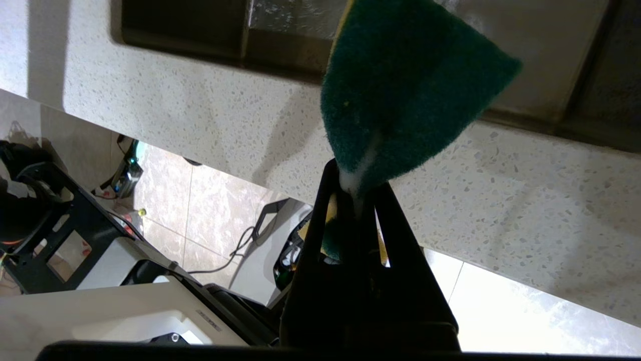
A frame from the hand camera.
point [117, 194] depth value	1.666 m.
3D dist point [86, 143] to point [117, 194]	0.411 m.
depth to point [448, 188]	0.232 m.
point [198, 266] distance from viewpoint	1.566 m.
depth reading for point [48, 46]	0.409 m.
